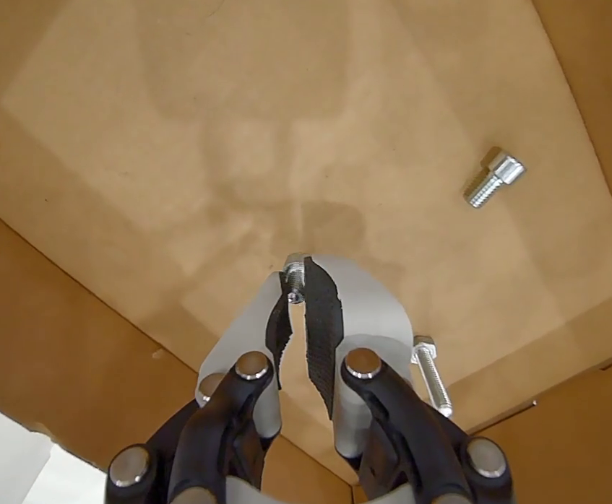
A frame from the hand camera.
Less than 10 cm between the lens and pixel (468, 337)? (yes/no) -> No
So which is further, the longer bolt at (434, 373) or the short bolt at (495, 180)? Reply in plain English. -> For the longer bolt at (434, 373) versus the short bolt at (495, 180), the deeper object is the longer bolt.
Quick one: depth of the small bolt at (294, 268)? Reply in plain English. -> The distance from the camera to the small bolt at (294, 268) comes out to 13.0 cm.
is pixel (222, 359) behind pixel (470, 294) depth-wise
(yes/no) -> No
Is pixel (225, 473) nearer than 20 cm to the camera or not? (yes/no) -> Yes
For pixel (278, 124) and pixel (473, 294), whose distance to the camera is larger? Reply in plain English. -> Comparing pixel (278, 124) with pixel (473, 294), the object at greater depth is pixel (473, 294).
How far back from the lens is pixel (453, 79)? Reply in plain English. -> Seen from the camera, pixel (453, 79) lies at a depth of 11.9 cm.
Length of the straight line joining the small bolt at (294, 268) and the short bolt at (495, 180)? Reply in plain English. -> The direct distance between the small bolt at (294, 268) and the short bolt at (495, 180) works out to 8.1 cm.
